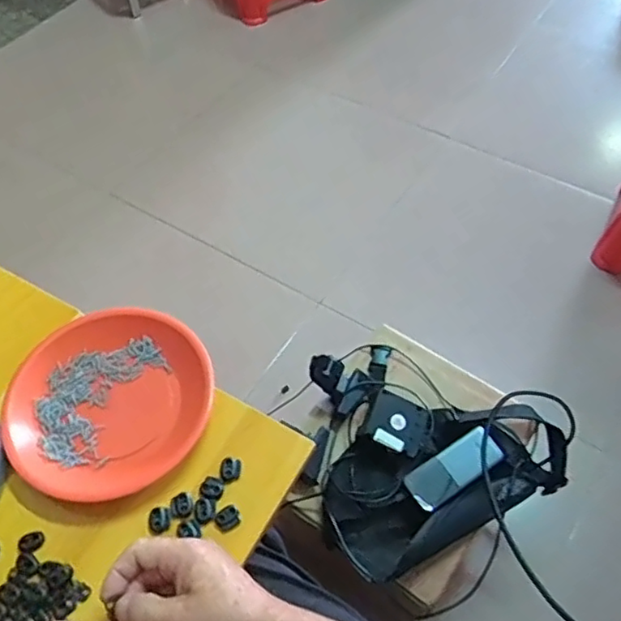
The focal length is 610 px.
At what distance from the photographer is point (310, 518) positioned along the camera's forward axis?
828 millimetres

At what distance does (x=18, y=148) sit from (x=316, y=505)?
143.5cm

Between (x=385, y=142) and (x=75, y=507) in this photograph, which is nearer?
(x=75, y=507)

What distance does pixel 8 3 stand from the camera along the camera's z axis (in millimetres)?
2010

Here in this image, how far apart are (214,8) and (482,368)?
1532 mm

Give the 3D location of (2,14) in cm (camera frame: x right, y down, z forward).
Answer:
(-99.7, -96.0, 197.6)

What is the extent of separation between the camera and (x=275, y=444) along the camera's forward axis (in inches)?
22.72

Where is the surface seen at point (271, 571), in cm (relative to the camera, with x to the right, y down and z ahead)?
(-3.7, 25.1, 58.7)

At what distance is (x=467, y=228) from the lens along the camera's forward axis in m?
1.566

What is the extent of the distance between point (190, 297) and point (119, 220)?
0.280m

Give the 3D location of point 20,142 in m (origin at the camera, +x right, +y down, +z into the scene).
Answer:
(-0.826, -0.479, 1.737)

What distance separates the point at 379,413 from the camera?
0.827 metres

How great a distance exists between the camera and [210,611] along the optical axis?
1.427 feet

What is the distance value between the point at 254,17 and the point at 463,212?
93.6 cm

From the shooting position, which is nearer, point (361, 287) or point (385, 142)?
point (385, 142)

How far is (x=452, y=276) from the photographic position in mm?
1636

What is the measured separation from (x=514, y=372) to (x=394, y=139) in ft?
2.201

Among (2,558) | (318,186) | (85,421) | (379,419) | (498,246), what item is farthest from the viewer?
(318,186)

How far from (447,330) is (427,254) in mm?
213

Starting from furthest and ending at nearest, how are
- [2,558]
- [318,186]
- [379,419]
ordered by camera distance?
[318,186]
[379,419]
[2,558]

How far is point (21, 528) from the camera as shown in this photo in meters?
0.542

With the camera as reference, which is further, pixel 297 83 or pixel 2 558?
pixel 297 83

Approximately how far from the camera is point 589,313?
1.418 meters
